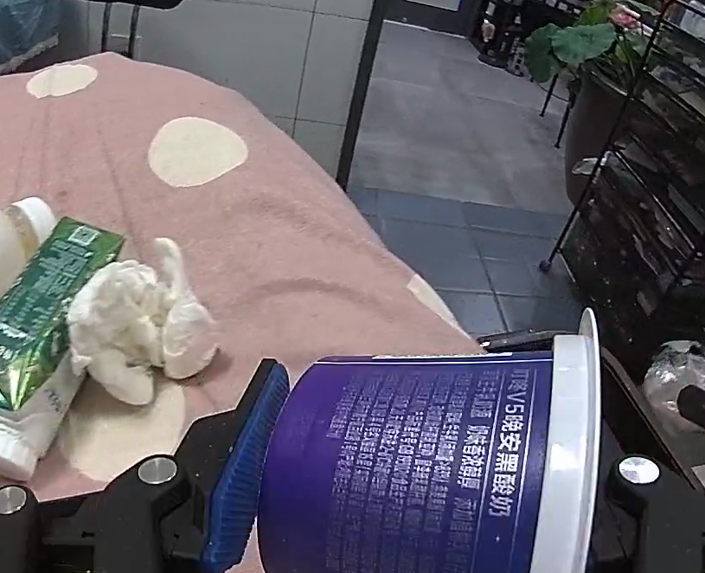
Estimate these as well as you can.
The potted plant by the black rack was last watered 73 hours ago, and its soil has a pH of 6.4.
Please report how much more distance separates the camera from the pink blanket near (262, 191) than from the point at (653, 531). Answer in a sentence.
I'd say 25.5cm.
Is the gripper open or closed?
Open
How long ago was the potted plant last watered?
73 hours ago
Tell me the distance from the viewpoint to the purple yogurt cup near (418, 494). Answer in a sentence.
Its depth is about 8.2cm.
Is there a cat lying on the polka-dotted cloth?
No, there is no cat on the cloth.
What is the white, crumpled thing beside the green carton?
A crumpled tissue
